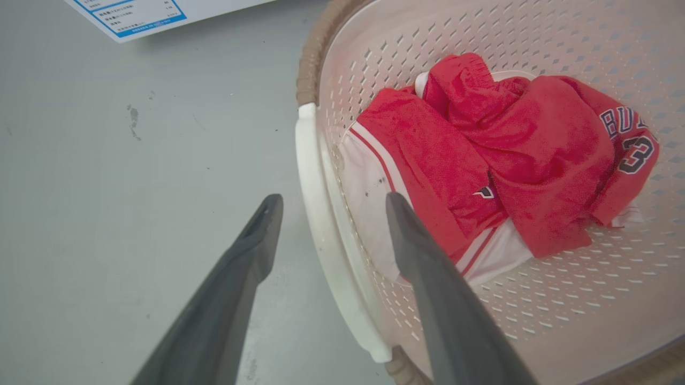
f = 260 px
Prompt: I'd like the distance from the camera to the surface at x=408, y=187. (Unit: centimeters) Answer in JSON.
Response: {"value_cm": 23.9}

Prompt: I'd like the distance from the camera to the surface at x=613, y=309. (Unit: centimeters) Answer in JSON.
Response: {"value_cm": 15.7}

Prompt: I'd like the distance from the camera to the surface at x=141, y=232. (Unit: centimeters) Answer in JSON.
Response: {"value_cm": 28.1}

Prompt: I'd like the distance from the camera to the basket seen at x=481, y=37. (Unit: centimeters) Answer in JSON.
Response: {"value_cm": 22.3}

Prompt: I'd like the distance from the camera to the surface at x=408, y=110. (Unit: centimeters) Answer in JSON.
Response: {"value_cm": 23.9}

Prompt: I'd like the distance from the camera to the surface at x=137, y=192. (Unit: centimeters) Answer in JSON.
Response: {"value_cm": 28.6}

